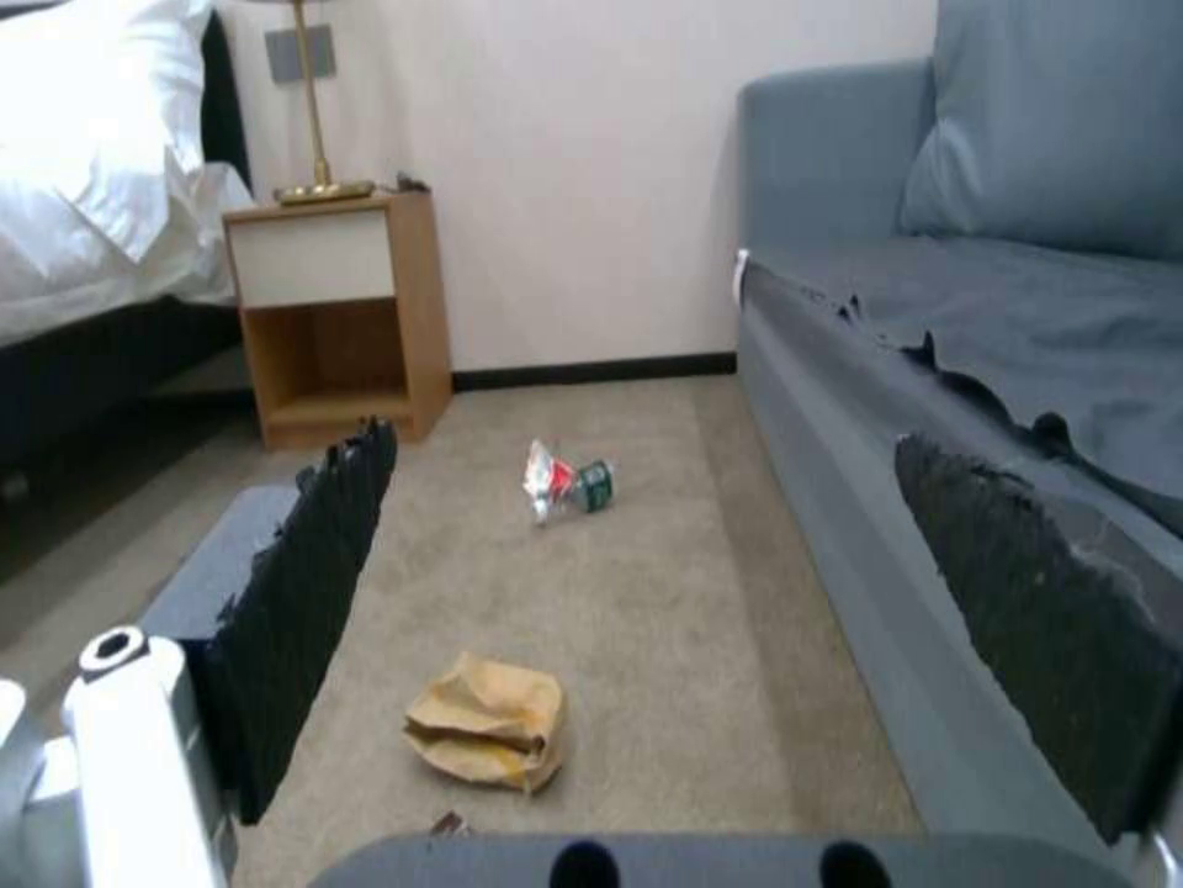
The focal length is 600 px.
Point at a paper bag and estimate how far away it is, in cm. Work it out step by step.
Position in the image: (487, 723)
Endpoints: (414, 703), (558, 740)
Size in pixels = sqrt((558 - 414)^2 + (740 - 703)^2) = 149 px
Physical size: about 17.2 cm
Distance = focal length * physical size / size in pixels = 600 * 17.2 / 149 = 69.3 cm
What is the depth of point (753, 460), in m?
1.272
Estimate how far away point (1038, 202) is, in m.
1.042
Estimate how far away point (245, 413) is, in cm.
176.6
